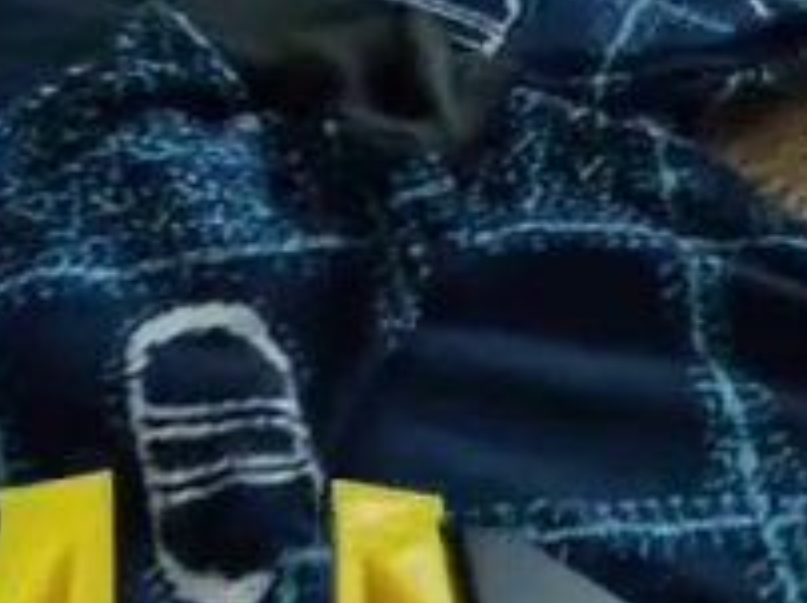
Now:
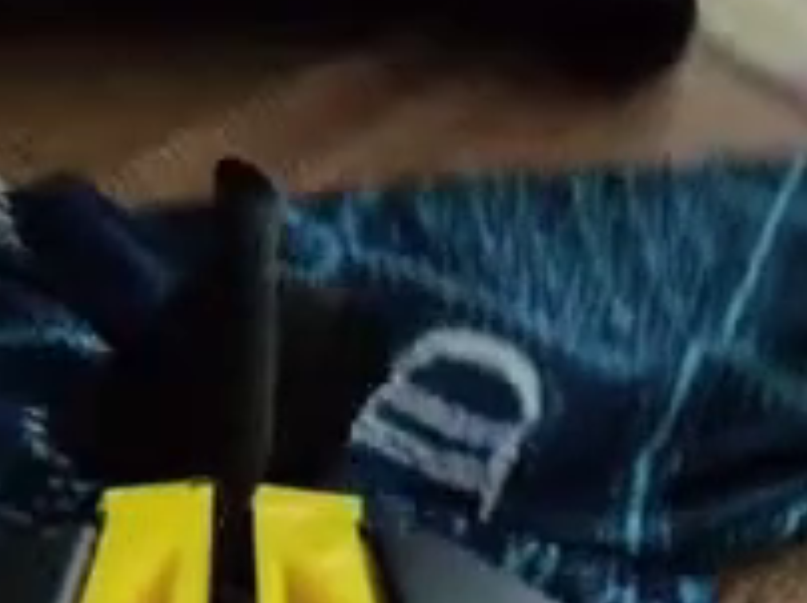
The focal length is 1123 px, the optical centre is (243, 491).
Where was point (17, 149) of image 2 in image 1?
out of view
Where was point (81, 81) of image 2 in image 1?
out of view
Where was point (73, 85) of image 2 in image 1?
out of view
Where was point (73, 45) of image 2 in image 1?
out of view
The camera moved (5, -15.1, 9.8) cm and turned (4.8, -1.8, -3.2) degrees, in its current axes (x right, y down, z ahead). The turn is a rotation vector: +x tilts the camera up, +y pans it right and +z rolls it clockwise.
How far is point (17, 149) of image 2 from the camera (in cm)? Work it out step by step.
Match in image 1: out of view, so can't triangulate
Estimated depth: about 51.3 cm
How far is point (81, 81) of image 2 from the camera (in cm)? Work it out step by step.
Match in image 1: out of view, so can't triangulate
Estimated depth: about 54.6 cm
